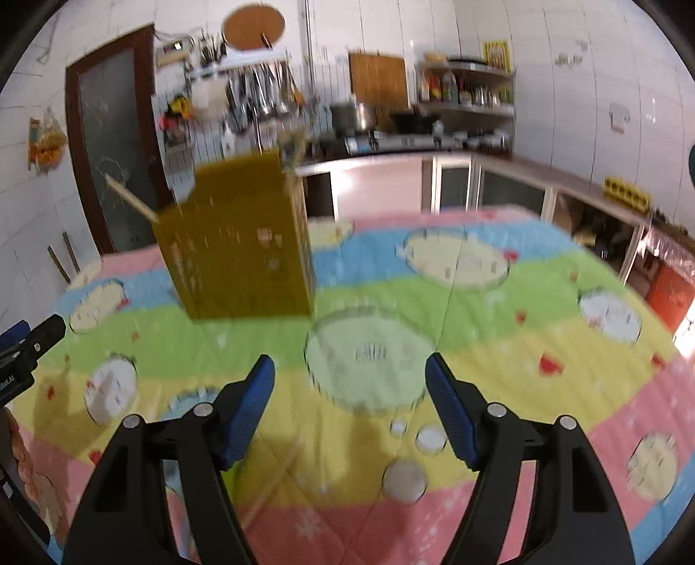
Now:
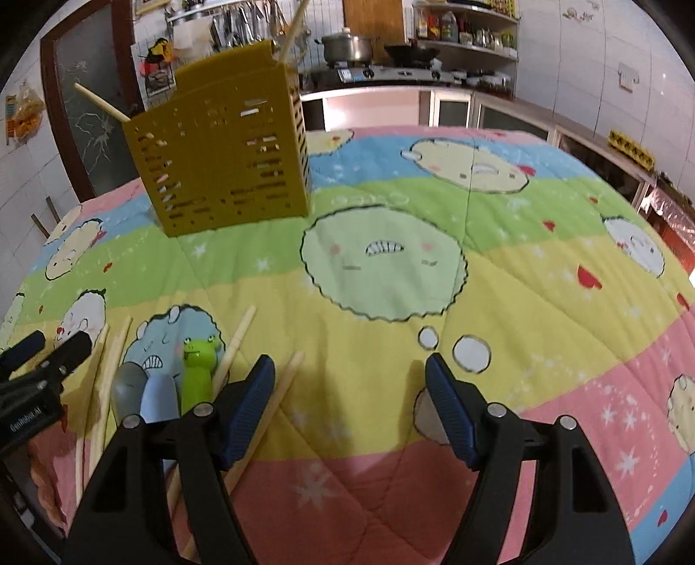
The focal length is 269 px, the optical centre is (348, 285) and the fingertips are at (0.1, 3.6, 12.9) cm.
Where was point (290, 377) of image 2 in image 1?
[295, 452]
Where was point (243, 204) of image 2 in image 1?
[257, 301]
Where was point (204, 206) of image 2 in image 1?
[223, 298]
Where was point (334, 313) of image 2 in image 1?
[329, 408]
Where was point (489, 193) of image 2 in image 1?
[469, 292]
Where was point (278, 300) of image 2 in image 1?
[286, 393]
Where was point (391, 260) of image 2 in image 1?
[375, 364]
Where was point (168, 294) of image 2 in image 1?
[196, 375]
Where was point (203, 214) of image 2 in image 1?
[222, 304]
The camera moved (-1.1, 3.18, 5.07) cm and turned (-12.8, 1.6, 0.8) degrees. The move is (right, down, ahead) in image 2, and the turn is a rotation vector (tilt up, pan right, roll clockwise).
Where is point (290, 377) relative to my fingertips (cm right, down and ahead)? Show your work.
Match in image 1: (295, 452)
Lens distortion: too large to triangulate
Estimated depth ≈ 12.7 cm
Right of the camera ≈ -2.9 cm
Down from the camera ≈ 4.6 cm
From the fingertips = (right, down, depth) - fingertips = (-2.9, 4.6, 12.7) - (0.1, 3.6, 12.9) = (-3.0, 1.0, -0.2) cm
Between the fingers? maybe
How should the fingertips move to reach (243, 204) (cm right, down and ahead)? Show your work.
Match in image 1: (257, 301)
Lens distortion: too large to triangulate
Estimated depth ≈ 21.0 cm
Right of the camera ≈ -9.0 cm
Down from the camera ≈ -6.9 cm
From the fingertips = (right, down, depth) - fingertips = (-9.0, -6.9, 21.0) - (0.1, 3.6, 12.9) = (-9.1, -10.5, 8.1) cm
Between the fingers? no
